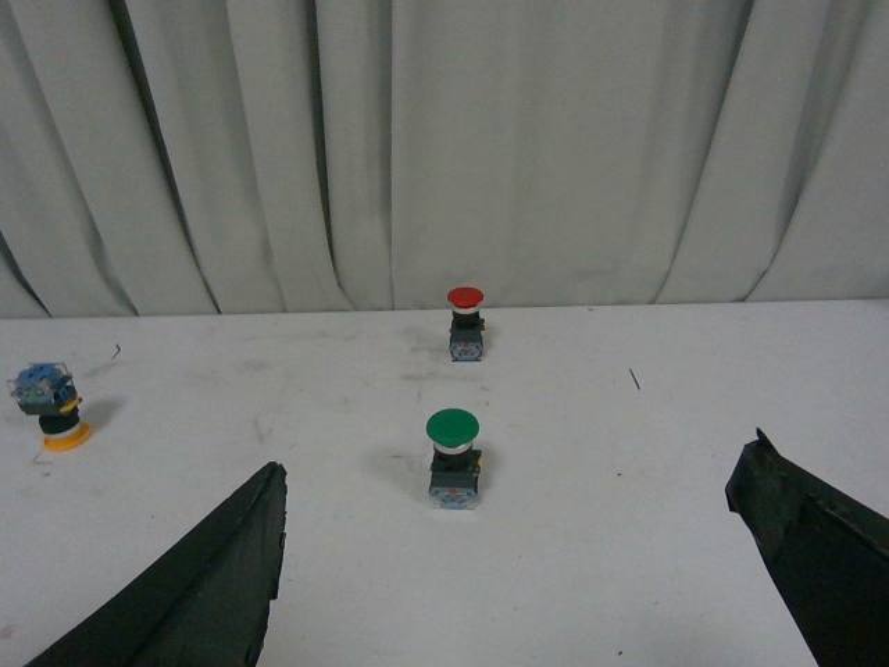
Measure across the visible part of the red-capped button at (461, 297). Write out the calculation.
True span ~ 3.6 cm
Opposite edges: (447, 297), (482, 297)
Span in the image = 482 - 447 = 35 px
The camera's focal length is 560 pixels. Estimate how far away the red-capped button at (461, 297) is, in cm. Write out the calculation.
Distance from the camera = focal length * true span / span in the image = 560 * 3.6 / 35 = 57.6 cm
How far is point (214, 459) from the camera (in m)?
0.49
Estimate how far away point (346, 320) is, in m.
0.69
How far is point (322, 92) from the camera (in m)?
0.55
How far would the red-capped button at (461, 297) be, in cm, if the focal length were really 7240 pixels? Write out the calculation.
Distance from the camera = focal length * true span / span in the image = 7240 * 3.6 / 35 = 744.7 cm
